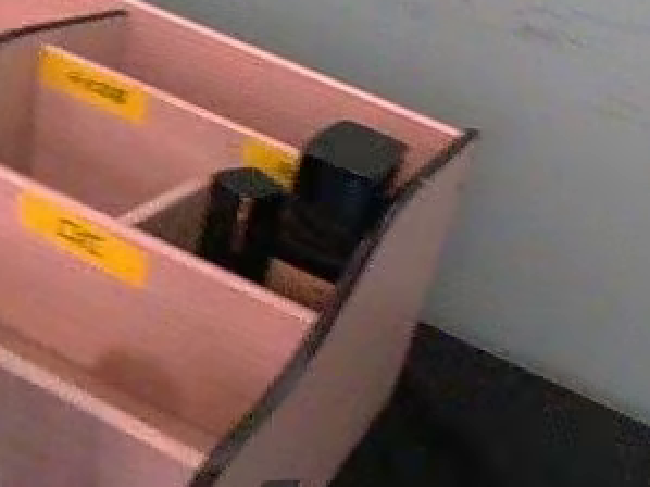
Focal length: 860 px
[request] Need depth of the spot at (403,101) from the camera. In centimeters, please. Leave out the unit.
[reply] 44.0
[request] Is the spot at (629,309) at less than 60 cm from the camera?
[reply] yes
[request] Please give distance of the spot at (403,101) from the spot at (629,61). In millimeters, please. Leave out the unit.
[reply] 116
